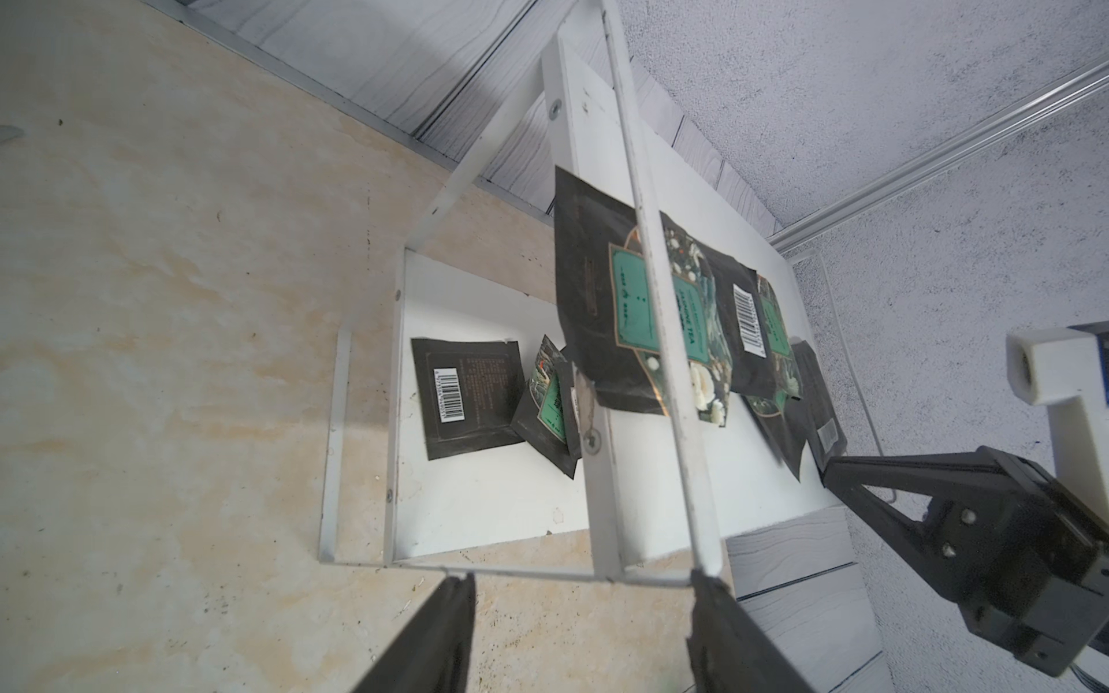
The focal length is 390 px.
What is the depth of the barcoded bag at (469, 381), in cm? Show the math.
Real size ≈ 7.5 cm
Opposite edges: (464, 342), (480, 449)
Size in the image = √((480 − 464)² + (449 − 342)²) = 108 px
Distance = focal length × real size ÷ size in the image = 390 × 7.5 ÷ 108 = 27.1 cm
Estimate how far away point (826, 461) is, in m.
0.25
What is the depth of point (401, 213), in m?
0.48
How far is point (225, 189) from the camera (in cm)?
35.4
